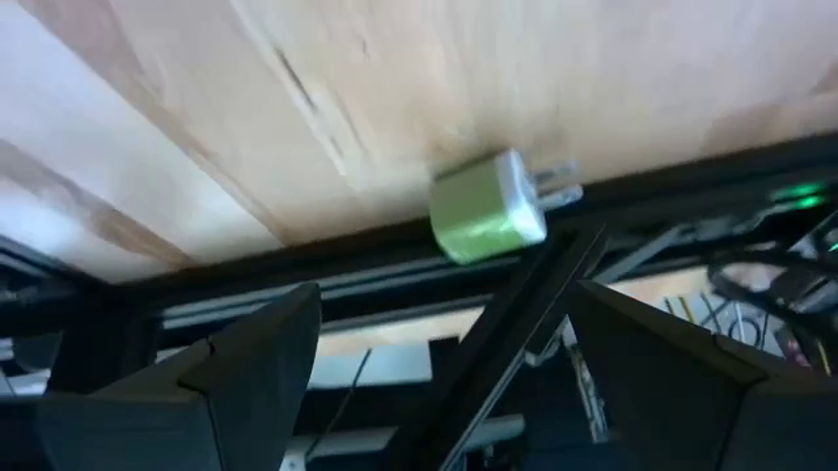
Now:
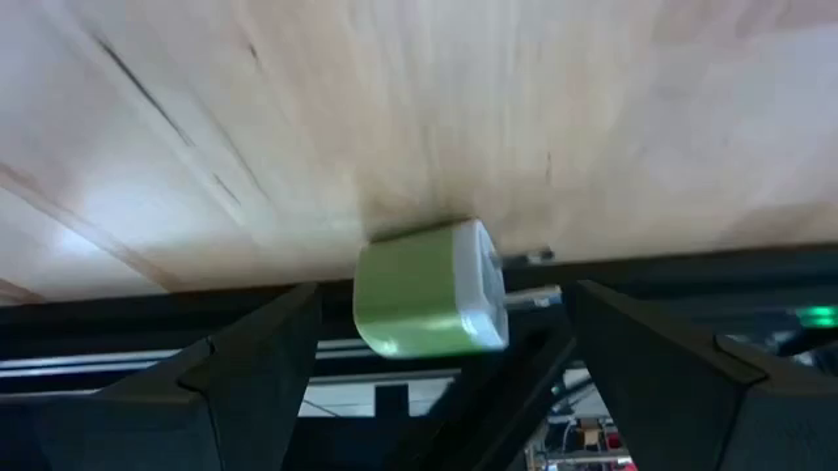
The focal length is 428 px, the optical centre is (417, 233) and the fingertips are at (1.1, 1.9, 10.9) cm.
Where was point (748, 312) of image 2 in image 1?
[734, 200]
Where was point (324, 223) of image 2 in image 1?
[402, 168]
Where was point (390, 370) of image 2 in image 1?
[461, 287]
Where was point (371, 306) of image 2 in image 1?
[444, 221]
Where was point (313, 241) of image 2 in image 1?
[395, 185]
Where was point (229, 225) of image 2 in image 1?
[337, 178]
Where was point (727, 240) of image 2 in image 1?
[709, 147]
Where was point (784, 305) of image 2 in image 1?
[764, 192]
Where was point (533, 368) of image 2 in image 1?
[564, 263]
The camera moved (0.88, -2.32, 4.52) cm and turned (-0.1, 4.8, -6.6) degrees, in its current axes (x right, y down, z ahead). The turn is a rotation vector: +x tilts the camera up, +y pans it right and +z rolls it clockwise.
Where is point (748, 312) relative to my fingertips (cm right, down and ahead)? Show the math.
Same point in image 1: (734, 200)
Lens distortion: small
Corrected for the turn = (734, 200) rotated by (0.1, -4.8, 6.6) degrees = (683, 234)
Disparity in y = 234 − 312 = -78 px
Pixels from centre = 234 − 233 = 1 px
Depth = (focal length × move down − pixels from centre × move ahead) ÷ disparity = (428 × (-2.32) − 1 × 4.52) ÷ (-78) = (-992.96 − 4.52) ÷ (-78) = -997.48 ÷ (-78) = 12.8 cm
Right of the camera = (x − centre x) × depth ÷ focal length = (748 − 417) × 12.8 ÷ 428 = 9.9 cm
Down from the camera = (y − centre y) × depth ÷ focal length = (312 − 233) × 12.8 ÷ 428 = 2.4 cm
From the fingertips = (right, down, depth) − fingertips = (9.9, 2.4, 12.8) − (1.1, 1.9, 10.9) = (8.8, 0.5, 1.9) cm
Between the fingers? no
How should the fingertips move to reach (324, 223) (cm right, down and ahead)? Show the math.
Same point in image 1: (402, 168)
Lens distortion: small
Corrected for the turn = (402, 168) rotated by (0.1, -4.8, 6.6) degrees = (374, 163)
Disparity in y = 163 − 223 = -60 px
Pixels from centre = 163 − 233 = -70 px
Depth = (focal length × move down − pixels from centre × move ahead) ÷ disparity = (428 × (-2.32) − (-70) × 4.52) ÷ (-60) = (-992.96 − (-316.4)) ÷ (-60) = -676.56 ÷ (-60) = 11.3 cm
Right of the camera = (x − centre x) × depth ÷ focal length = (324 − 417) × 11.3 ÷ 428 = -2.5 cm
Down from the camera = (y − centre y) × depth ÷ focal length = (223 − 233) × 11.3 ÷ 428 = -0.3 cm
From the fingertips = (right, down, depth) − fingertips = (-2.5, -0.3, 11.3) − (1.1, 1.9, 10.9) = (-3.6, -2.2, 0.4) cm
Between the fingers? no
